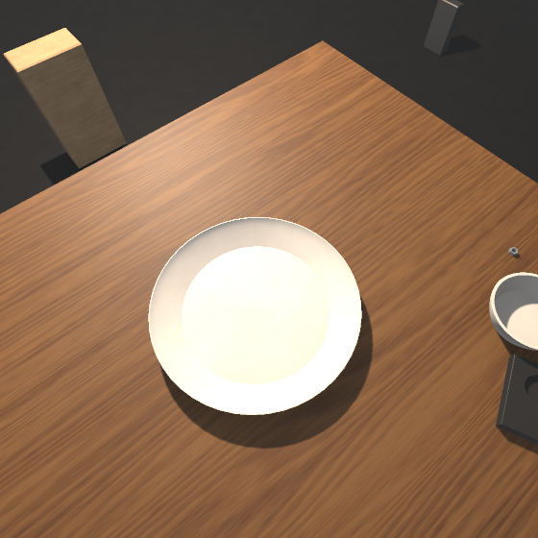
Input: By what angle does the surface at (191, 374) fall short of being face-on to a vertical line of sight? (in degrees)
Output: About 26 degrees.
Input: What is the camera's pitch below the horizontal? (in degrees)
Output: About 61 degrees.
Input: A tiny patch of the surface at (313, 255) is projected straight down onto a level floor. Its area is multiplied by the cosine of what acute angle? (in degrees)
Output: About 25 degrees.
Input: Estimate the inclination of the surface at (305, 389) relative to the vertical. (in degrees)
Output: About 61 degrees.
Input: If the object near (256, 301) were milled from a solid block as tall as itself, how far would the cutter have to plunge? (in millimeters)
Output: About 19 millimeters.
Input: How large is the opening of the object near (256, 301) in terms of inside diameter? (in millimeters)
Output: About 256 millimeters.
